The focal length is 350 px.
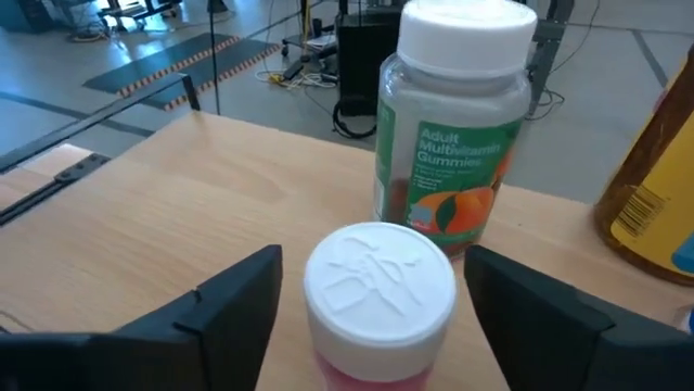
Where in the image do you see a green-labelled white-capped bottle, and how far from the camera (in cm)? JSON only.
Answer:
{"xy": [461, 129], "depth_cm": 13.2}

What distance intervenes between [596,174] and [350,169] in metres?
2.04

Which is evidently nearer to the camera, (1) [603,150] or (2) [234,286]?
(2) [234,286]

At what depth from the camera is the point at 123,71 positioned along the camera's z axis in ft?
9.50

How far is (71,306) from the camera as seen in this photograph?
17.0 cm

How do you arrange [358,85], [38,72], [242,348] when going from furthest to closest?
1. [38,72]
2. [358,85]
3. [242,348]

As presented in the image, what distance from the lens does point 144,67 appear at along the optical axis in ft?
9.60

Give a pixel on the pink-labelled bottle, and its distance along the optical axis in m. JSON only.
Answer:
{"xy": [378, 292], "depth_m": 0.086}

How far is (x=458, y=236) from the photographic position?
0.563 feet

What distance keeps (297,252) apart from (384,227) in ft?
0.34

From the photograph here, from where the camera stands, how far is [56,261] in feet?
0.63

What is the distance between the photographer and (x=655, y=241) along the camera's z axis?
0.17 meters

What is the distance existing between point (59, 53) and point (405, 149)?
14.011 feet

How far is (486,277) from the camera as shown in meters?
0.09

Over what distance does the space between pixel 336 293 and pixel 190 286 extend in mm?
122

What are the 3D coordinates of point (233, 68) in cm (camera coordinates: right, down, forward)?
(-90.2, -104.9, 287.6)

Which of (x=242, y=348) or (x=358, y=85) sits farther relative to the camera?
(x=358, y=85)

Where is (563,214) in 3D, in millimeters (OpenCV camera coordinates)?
(133, 10, 212)

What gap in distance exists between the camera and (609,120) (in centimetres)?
221.3
